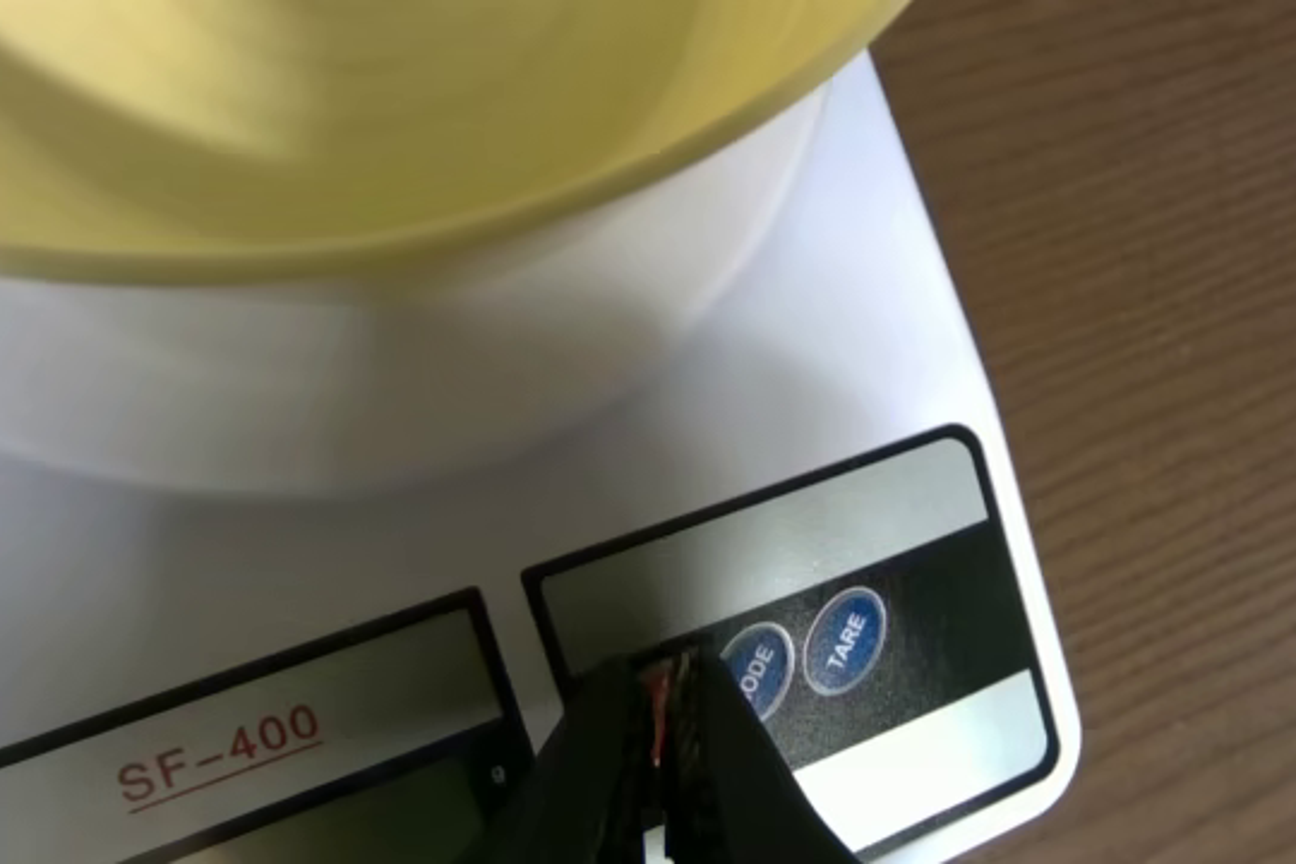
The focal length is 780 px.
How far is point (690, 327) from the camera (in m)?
0.106
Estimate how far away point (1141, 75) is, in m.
0.155
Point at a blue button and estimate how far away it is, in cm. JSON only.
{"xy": [843, 646], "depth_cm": 10.9}
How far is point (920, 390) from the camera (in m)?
0.113
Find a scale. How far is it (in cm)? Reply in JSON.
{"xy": [342, 646], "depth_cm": 9.6}
